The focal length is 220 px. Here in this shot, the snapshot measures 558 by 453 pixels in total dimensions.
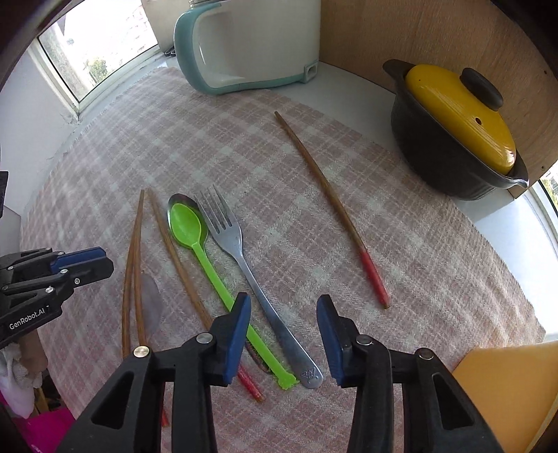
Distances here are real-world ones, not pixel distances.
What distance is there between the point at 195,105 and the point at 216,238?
203 mm

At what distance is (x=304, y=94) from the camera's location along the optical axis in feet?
0.756

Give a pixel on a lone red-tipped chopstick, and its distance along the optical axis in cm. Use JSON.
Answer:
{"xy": [331, 198], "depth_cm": 17.3}

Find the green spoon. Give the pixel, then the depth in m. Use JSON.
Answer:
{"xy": [186, 224], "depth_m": 0.170}

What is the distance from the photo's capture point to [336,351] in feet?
0.249

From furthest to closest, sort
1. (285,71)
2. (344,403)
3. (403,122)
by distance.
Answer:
(285,71) → (403,122) → (344,403)

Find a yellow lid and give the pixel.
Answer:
[455,110]

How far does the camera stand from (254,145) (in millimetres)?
202

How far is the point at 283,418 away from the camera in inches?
4.98

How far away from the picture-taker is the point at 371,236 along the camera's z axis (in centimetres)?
16.7

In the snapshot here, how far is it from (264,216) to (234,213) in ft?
0.088

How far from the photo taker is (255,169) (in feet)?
0.630

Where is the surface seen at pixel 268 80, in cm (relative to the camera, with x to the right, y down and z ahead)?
(-1.6, -20.9, 22.0)

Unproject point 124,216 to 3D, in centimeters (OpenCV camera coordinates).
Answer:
(-16.9, -2.7, 18.7)

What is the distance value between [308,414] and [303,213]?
16.6 cm

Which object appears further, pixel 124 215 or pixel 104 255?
pixel 124 215

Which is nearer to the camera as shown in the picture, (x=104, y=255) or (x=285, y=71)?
(x=104, y=255)

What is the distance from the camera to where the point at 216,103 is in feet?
0.755

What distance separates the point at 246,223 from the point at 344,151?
0.392ft

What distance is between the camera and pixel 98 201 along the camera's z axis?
19.7 centimetres

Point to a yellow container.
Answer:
(506, 394)
